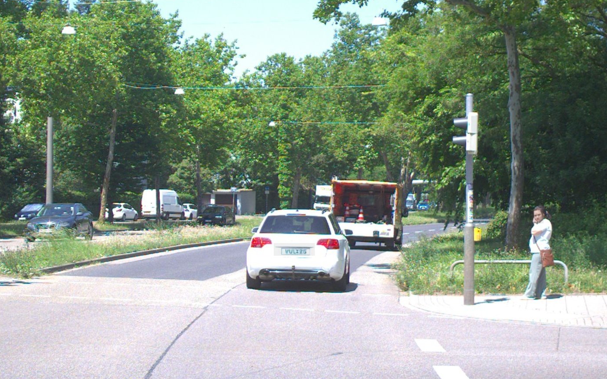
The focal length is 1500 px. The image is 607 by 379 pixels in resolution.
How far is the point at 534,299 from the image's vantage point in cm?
2398

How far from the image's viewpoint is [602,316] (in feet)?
69.5

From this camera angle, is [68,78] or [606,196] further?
[68,78]

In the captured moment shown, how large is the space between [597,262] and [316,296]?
6769mm

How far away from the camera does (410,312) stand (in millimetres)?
21769

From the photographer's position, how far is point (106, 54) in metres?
66.0

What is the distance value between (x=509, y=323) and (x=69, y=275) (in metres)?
10.5

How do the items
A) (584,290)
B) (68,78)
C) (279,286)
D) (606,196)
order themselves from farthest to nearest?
(68,78) → (606,196) → (279,286) → (584,290)

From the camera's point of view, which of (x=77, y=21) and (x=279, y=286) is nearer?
(x=279, y=286)

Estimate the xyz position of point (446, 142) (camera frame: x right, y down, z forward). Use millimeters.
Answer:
(4686, -1536, 49348)

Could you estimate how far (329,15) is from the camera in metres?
35.9

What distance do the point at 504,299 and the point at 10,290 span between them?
25.7 feet

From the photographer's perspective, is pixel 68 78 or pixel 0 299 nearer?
pixel 0 299

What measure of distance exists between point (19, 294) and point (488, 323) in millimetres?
7114

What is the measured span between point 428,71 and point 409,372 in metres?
35.8

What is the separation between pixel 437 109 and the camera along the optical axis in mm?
48580

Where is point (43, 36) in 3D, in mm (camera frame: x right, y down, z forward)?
(-12569, -7327, 72143)

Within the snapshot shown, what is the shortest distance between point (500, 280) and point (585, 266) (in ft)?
11.8

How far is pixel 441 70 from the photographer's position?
44.4 m

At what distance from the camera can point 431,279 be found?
2617 centimetres

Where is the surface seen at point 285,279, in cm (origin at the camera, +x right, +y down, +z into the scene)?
(-31, 154, 2585)

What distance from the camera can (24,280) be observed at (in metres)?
26.3

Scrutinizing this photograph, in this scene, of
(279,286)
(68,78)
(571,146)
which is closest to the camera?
(279,286)
